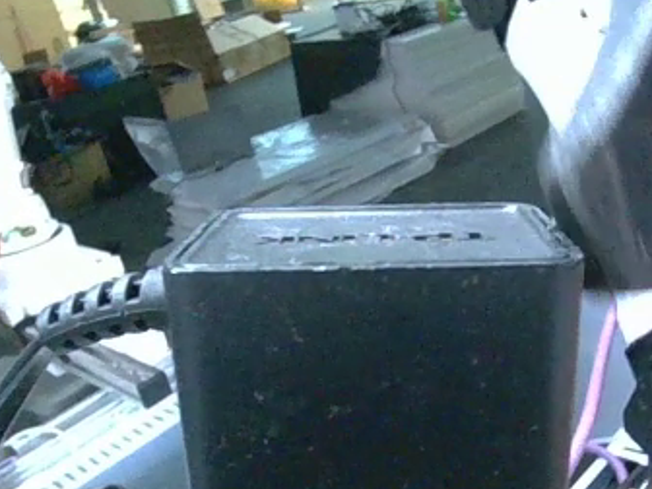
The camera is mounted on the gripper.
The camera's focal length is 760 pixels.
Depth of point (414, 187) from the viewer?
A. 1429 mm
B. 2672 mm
B
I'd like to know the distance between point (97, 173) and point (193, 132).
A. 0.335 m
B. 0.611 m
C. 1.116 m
B
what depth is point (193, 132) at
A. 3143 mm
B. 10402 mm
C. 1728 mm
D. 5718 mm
A
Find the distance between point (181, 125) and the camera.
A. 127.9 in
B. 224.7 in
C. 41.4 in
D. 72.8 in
A
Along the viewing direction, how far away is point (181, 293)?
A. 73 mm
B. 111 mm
A
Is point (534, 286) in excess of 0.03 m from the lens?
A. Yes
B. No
A
